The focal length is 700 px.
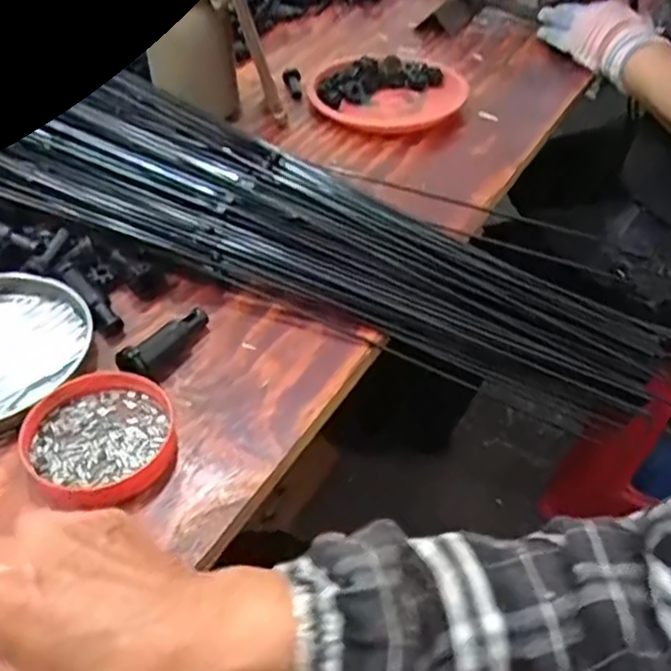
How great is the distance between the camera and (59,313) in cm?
47.9

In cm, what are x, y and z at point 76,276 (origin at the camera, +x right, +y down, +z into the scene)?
(-18.0, -4.1, 48.8)

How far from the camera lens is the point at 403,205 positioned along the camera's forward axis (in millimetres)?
574

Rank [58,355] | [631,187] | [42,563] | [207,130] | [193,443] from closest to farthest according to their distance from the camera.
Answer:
[42,563]
[193,443]
[58,355]
[207,130]
[631,187]

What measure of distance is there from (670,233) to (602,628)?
2.119ft

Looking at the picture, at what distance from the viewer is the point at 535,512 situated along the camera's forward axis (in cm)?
128.1

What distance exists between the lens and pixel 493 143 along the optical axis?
0.682m

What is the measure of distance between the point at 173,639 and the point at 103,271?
0.314 metres

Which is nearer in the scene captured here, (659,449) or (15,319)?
(15,319)

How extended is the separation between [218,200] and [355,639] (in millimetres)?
347

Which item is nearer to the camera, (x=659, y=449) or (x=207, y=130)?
(x=207, y=130)

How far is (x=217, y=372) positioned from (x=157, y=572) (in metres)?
0.188

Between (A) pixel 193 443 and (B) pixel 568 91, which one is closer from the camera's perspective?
(A) pixel 193 443

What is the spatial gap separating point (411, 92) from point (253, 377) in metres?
0.437

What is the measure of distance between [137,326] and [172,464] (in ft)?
0.399

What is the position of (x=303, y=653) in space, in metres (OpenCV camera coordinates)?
(-0.012, 0.116, 0.256)

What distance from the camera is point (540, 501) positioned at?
1.264 metres

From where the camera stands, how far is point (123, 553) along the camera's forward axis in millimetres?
276

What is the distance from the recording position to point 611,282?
846 mm

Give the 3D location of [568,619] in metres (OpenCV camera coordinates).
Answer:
(0.090, 0.109, 0.270)

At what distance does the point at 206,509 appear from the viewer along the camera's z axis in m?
0.373

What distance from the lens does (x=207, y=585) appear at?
0.901ft

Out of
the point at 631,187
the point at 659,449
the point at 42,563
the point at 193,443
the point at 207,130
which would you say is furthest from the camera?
the point at 659,449
